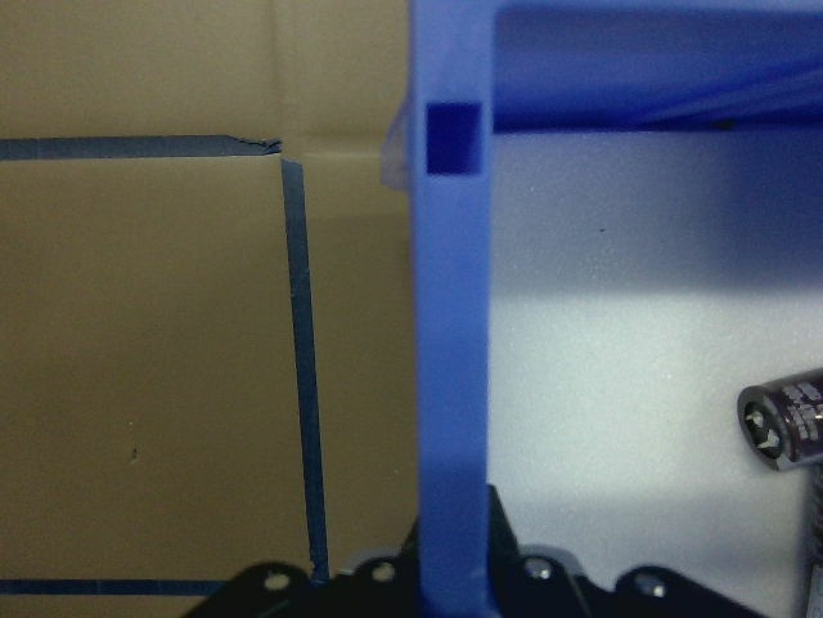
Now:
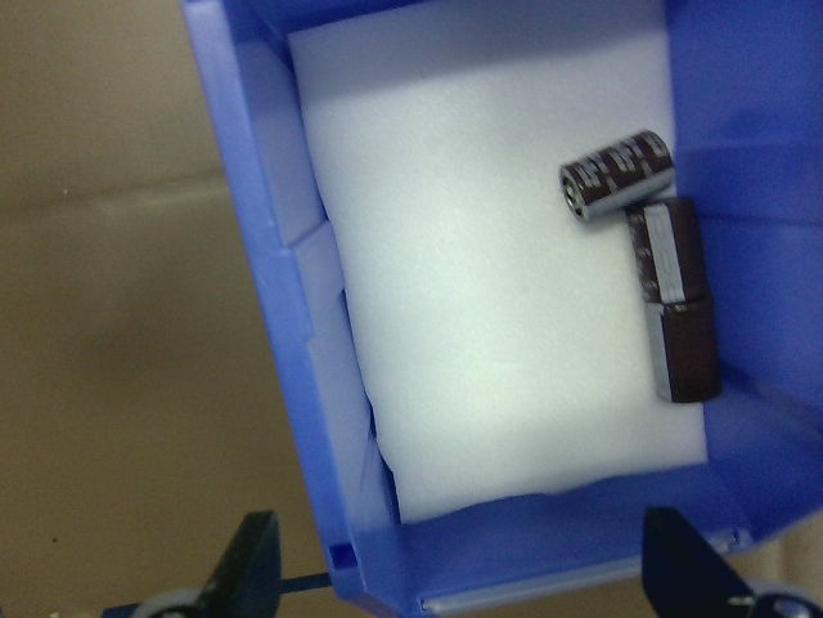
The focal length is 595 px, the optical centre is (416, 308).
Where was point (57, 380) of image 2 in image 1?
out of view
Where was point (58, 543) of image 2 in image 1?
out of view
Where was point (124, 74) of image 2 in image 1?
out of view
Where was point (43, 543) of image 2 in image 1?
out of view
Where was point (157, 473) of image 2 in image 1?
out of view
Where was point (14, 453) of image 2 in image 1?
out of view
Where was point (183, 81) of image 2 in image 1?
out of view
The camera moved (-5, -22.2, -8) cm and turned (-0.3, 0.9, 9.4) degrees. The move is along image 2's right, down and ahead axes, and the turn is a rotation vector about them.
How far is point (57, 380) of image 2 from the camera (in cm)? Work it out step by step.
Match in image 1: out of view, so can't triangulate
Estimated depth ~ 32.3 cm
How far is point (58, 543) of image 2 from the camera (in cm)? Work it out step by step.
Match in image 1: out of view, so can't triangulate
Estimated depth ~ 34.6 cm
